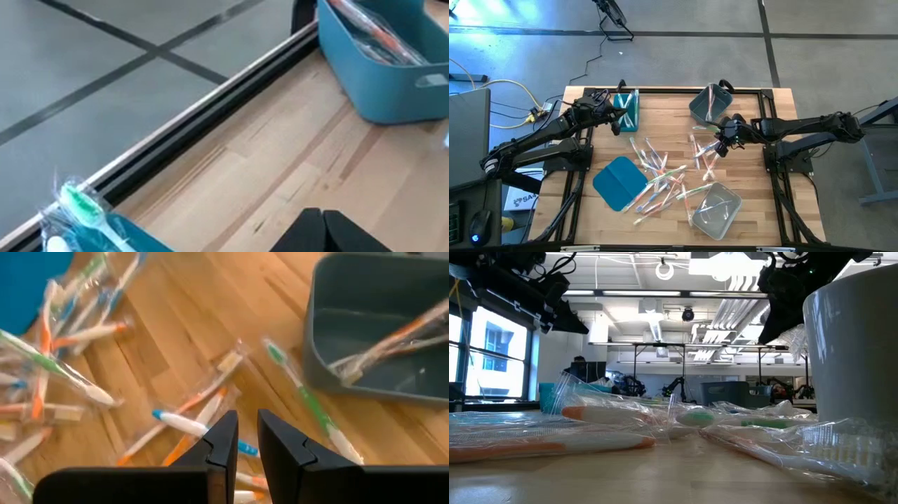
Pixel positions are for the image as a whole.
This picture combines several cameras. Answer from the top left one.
point (33, 50) distance from viewpoint: 2334 mm
3D distance between point (33, 50) and point (316, 85): 2162 mm
camera depth of point (380, 212): 337 mm
nearer the camera, point (322, 168) or point (126, 34): Point (322, 168)
point (316, 85) vs point (203, 73) nearer: Point (316, 85)
